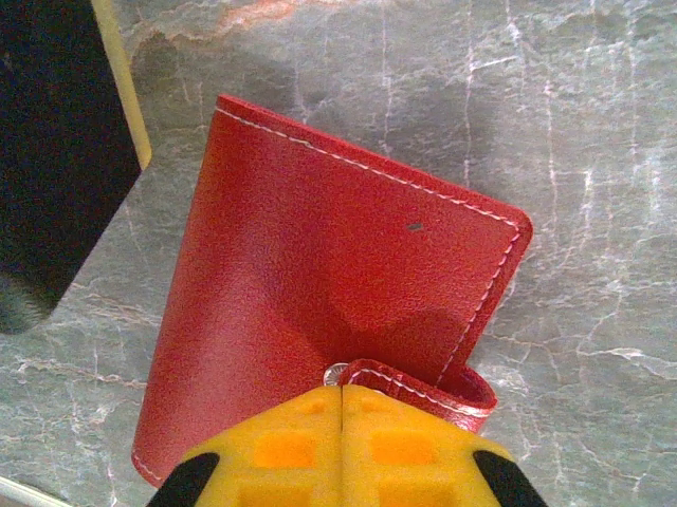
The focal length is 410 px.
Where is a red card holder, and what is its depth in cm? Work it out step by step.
Location: (328, 254)
Endpoints: (171, 285), (466, 358)
Apparent size = √((466 - 171)² + (358 - 285)²) = 304 px
Actual size ≈ 7.5 cm
Distance = focal length × actual size / apparent size = 410 × 7.5 / 304 = 10.1 cm
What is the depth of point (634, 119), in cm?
8.8
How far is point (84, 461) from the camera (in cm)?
14.8
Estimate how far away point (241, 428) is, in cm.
7.1
